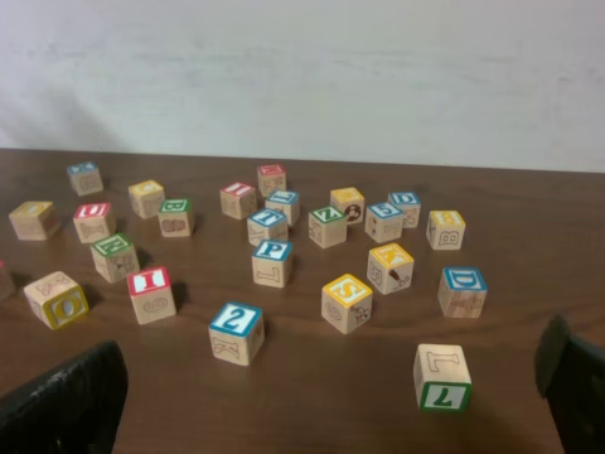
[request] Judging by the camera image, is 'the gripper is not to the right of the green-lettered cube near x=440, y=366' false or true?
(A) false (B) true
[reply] (B) true
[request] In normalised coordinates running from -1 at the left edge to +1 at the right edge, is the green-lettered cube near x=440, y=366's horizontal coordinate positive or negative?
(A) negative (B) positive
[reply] (B) positive
